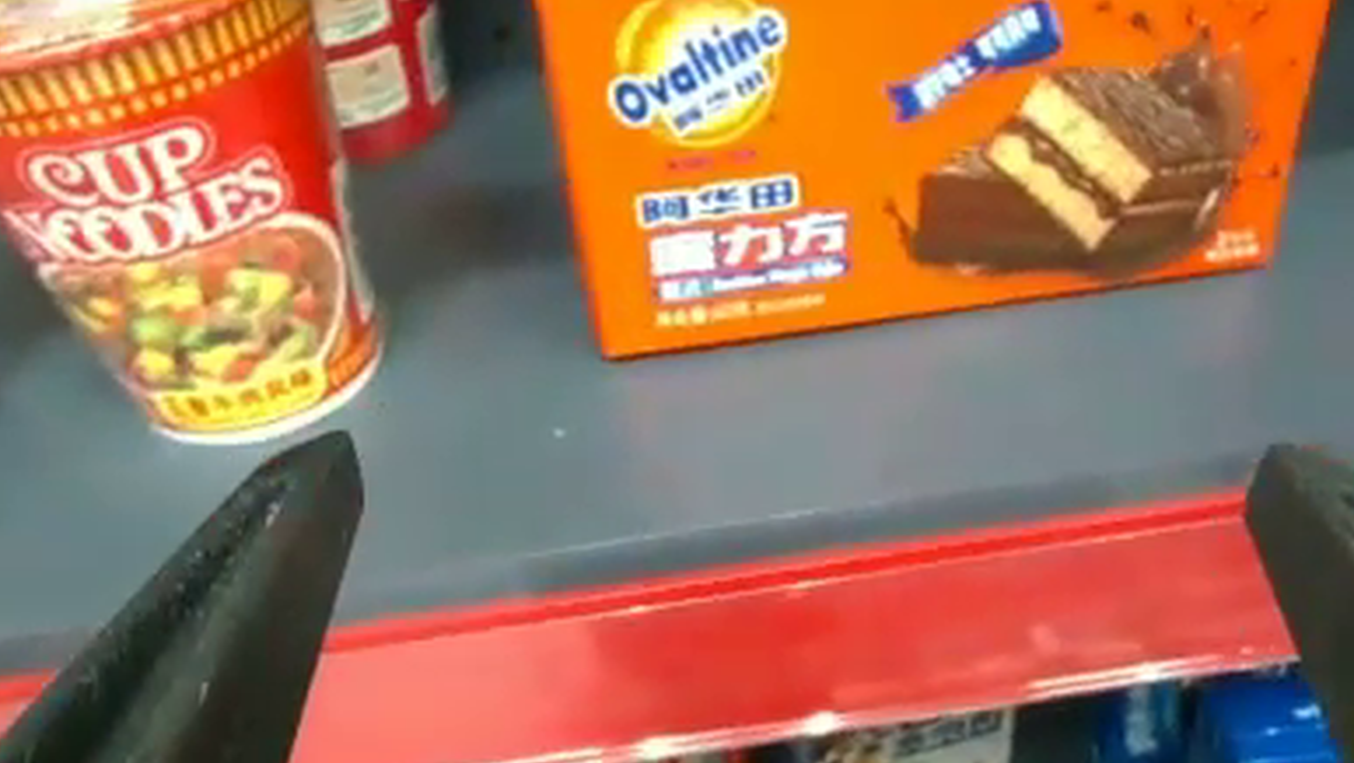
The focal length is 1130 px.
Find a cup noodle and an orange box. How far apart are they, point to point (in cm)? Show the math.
Cup noodle: at (138, 197), depth: about 26.6 cm
Orange box: at (942, 110), depth: about 29.3 cm
Difference across the image: about 19.9 cm
Depth difference = 29.3 - 26.6 = 2.7 cm
Straight-line distance = sqrt(difference across the image^2 + depth difference^2) = sqrt(19.9^2 + 2.7^2) = 20.1 cm
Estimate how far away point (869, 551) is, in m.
0.269
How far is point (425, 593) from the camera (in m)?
0.270
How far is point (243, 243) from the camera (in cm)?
28.5
